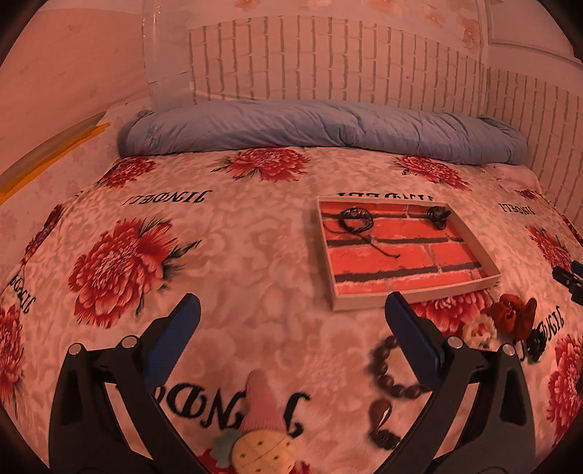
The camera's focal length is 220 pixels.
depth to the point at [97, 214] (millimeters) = 467
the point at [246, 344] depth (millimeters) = 244
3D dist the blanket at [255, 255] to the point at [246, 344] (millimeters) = 151
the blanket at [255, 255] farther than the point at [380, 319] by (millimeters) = 90
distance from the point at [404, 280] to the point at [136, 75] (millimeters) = 1338
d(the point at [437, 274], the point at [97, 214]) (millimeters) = 828
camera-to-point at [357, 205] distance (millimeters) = 452
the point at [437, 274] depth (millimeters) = 322
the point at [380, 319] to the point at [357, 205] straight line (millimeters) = 252
